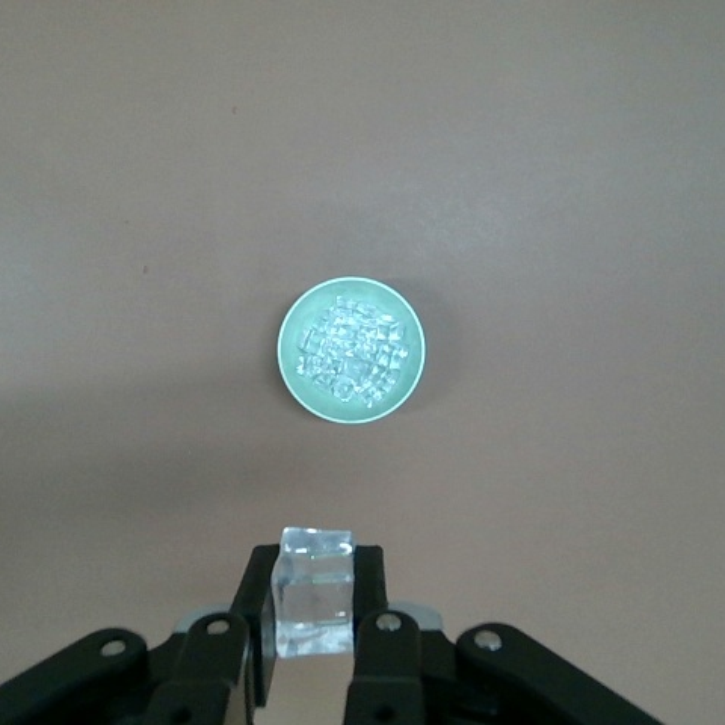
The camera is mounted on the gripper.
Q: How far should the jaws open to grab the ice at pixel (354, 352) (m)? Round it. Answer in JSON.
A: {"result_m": 0.10}
